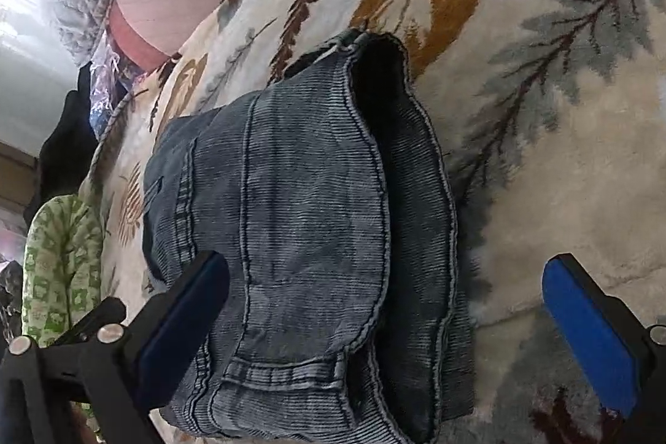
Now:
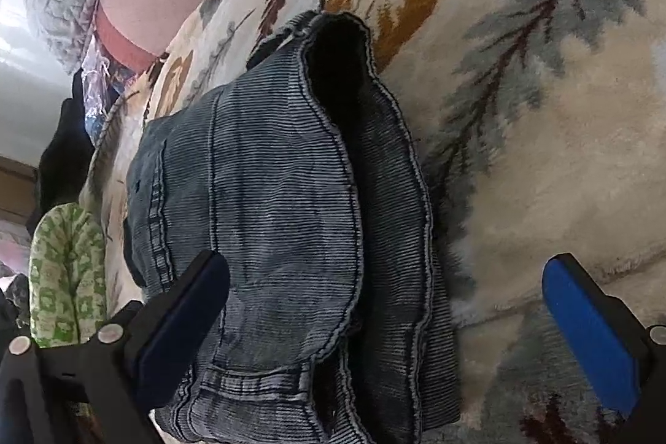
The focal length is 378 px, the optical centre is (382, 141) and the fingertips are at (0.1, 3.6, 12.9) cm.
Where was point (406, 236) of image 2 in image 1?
[433, 240]
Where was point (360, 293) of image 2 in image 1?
[387, 292]
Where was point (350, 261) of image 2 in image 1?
[378, 262]
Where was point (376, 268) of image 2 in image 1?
[402, 269]
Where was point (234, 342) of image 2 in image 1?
[258, 336]
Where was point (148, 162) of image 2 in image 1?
[173, 159]
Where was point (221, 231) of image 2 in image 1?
[252, 230]
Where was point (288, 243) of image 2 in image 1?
[318, 244]
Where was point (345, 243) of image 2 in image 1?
[374, 245]
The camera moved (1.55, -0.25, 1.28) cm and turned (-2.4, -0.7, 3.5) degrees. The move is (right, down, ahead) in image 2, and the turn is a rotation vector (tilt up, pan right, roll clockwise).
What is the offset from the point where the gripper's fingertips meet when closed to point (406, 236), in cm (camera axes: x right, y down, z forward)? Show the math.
Same point in image 1: (433, 240)
Lens distortion: small
Without the rotation = (433, 240) rotated by (2.4, 0.7, -3.5) degrees = (443, 220)
Shift in x = 443 - 406 = 37 px
Pixels from centre = 443 - 382 = 61 px
Depth = (focal length · move right - pixels from centre · move ahead) / shift = (378 · 1.55 - 61 · 1.28) / 37 = (585.9 - 78.08) / 37 = 507.82 / 37 = 13.7 cm
Right of the camera = (x - centre x) · depth / focal length = (406 - 382) · 13.7 / 378 = 0.9 cm
Down from the camera = (y - centre y) · depth / focal length = (236 - 141) · 13.7 / 378 = 3.4 cm
From the fingertips = (right, down, depth) - fingertips = (0.9, 3.4, 13.7) - (0.1, 3.6, 12.9) = (0.8, -0.2, 0.8) cm
Between the fingers? maybe
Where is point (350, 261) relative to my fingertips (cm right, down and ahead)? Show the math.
Same point in image 1: (378, 262)
Lens distortion: small
Without the rotation = (378, 262) rotated by (2.4, 0.7, -3.5) degrees = (389, 245)
Shift in x = 389 - 350 = 39 px
Pixels from centre = 389 - 382 = 7 px
Depth = (focal length · move right - pixels from centre · move ahead) / shift = (378 · 1.55 - 7 · 1.28) / 39 = (585.9 - 8.96) / 39 = 576.94 / 39 = 14.8 cm
Right of the camera ≈ -1.3 cm
Down from the camera ≈ 4.9 cm
From the fingertips = (right, down, depth) - fingertips = (-1.3, 4.9, 14.8) - (0.1, 3.6, 12.9) = (-1.4, 1.3, 1.9) cm
Between the fingers? no
